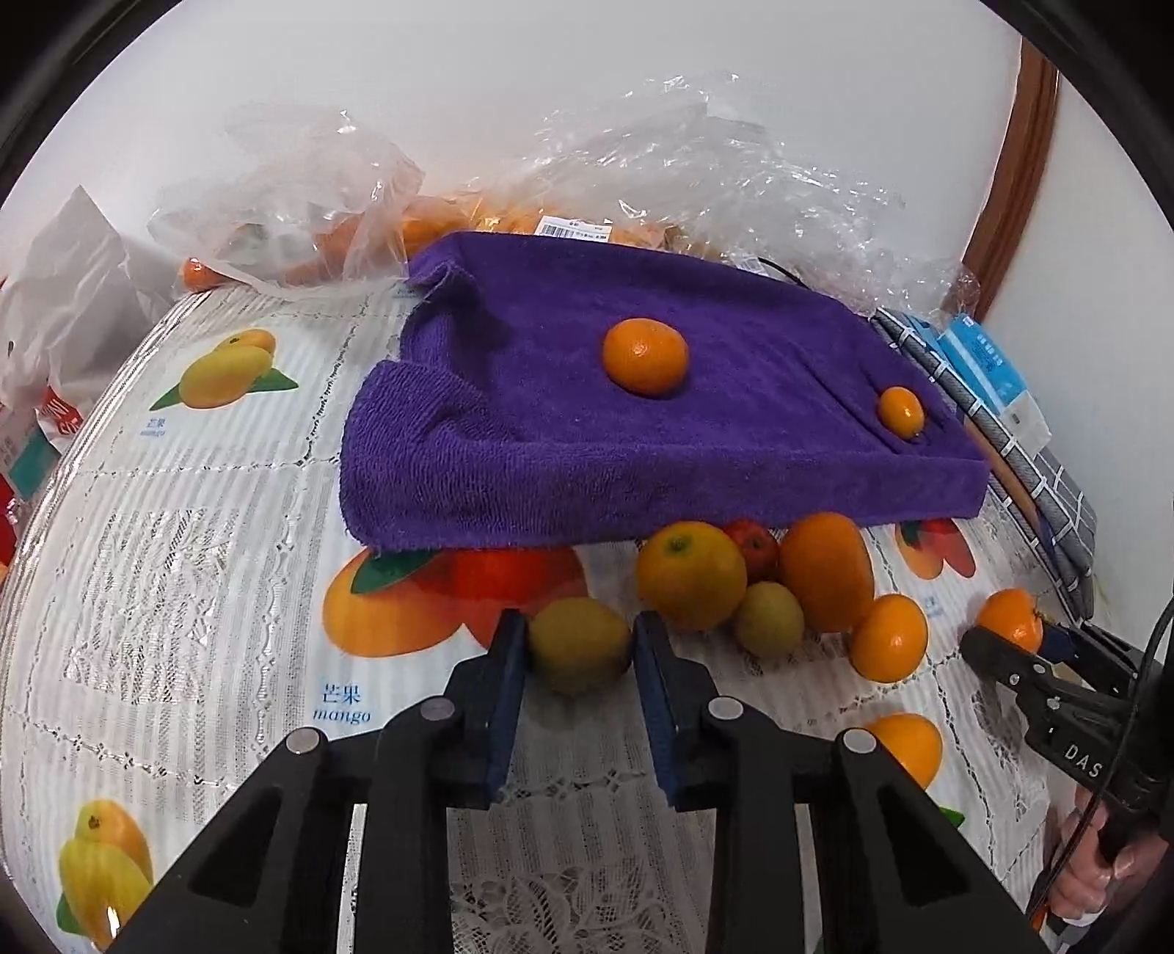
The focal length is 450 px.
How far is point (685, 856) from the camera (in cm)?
9.1
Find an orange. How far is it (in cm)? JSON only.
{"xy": [646, 356], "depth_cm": 19.1}
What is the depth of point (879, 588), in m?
0.166
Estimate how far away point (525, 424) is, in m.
0.179
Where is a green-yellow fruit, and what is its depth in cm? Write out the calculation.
Location: (580, 643)
Edges: (565, 598), (595, 688)
Size in pixels = sqrt((595 - 565)**2 + (688 - 598)**2) = 95 px
True size ~ 2.5 cm
Distance from the camera = focal length * true size / size in pixels = 450 * 2.5 / 95 = 11.8 cm
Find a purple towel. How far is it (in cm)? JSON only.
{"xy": [780, 365], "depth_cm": 26.5}
